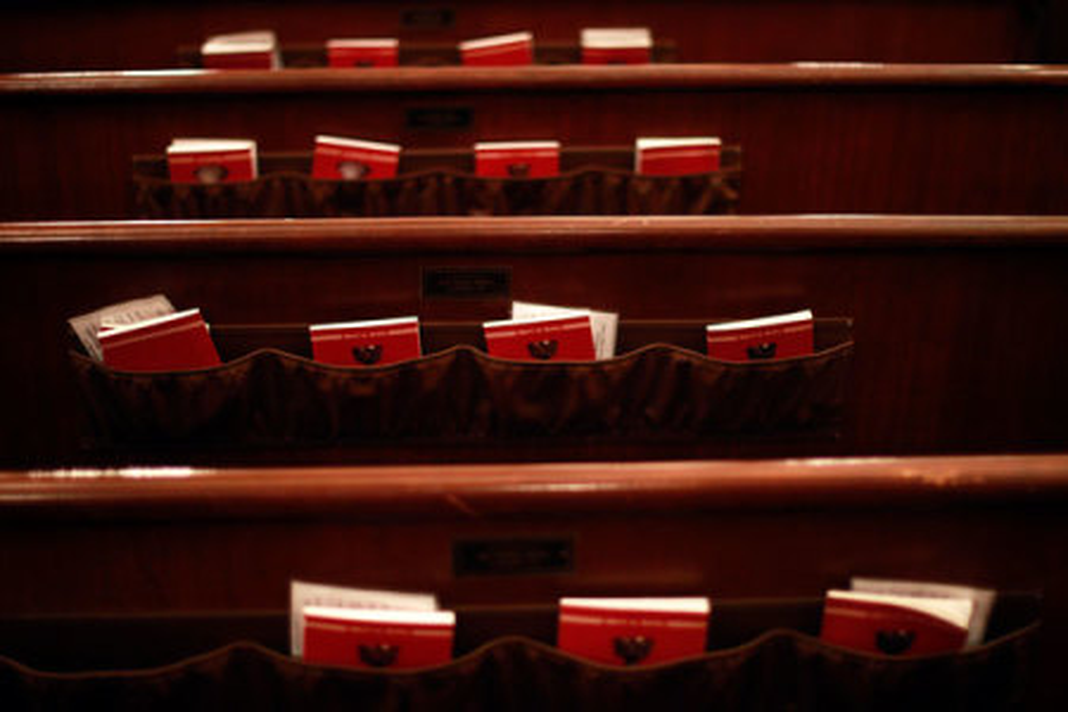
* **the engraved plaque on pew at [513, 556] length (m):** 0.12
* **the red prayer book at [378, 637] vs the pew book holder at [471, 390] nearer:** red prayer book
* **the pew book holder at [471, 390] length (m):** 1.01
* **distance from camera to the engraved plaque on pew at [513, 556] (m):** 1.49
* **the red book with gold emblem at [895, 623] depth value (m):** 1.50
